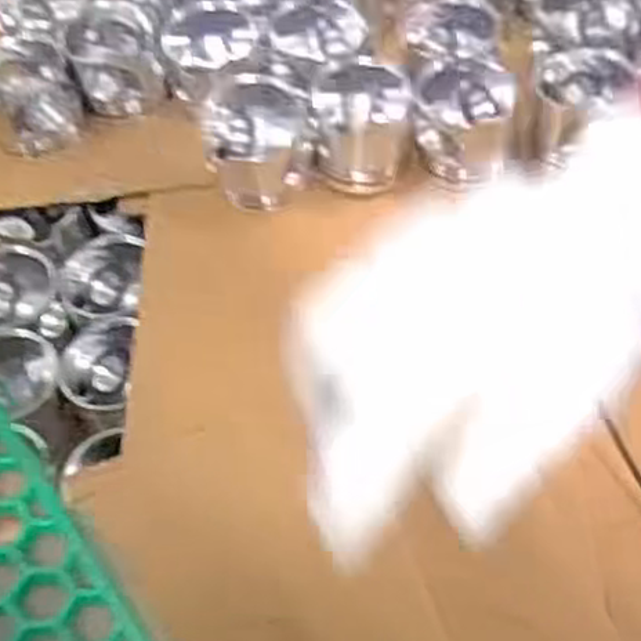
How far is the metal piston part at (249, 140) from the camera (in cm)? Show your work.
Opposite edges: (256, 71), (256, 210)
Physical size ≈ 11.8 cm
Size in pixels = 210 - 71 = 139 px
Focal length ≈ 970 px
Depth = focal length × physical size / size in pixels = 970 × 11.8 / 139 = 82.3 cm
